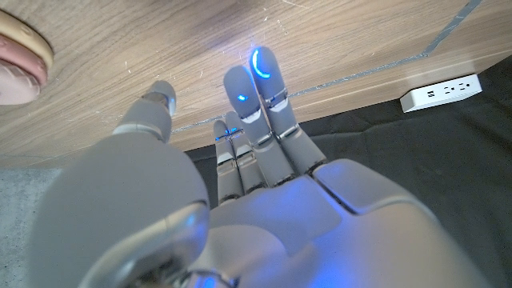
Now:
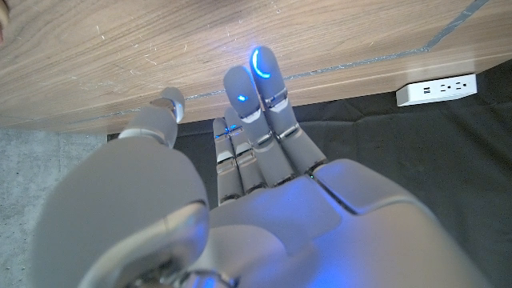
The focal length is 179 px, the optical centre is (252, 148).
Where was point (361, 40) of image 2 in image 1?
[362, 52]
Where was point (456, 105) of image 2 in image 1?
[463, 105]
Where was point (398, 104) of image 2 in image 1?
[404, 110]
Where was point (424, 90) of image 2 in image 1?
[428, 94]
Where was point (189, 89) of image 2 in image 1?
[201, 114]
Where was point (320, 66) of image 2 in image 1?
[325, 80]
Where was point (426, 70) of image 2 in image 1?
[426, 75]
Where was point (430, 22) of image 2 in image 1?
[425, 29]
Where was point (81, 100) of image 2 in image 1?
[100, 133]
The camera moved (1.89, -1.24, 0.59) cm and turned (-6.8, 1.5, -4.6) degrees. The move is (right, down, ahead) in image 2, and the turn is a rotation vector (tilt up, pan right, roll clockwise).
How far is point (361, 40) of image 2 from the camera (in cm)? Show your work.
In image 1: (362, 52)
Lens distortion: small, but non-square pixels can throw off triangulation
Depth ≈ 26.7 cm
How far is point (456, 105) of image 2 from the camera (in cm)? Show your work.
In image 1: (463, 105)
Lens distortion: small
Without the rotation = (463, 105) rotated by (6.8, -1.5, 4.6) degrees = (462, 101)
Parallax in x = 462 - 456 = 6 px, too small to triangulate
Depth ≈ 49.2 cm
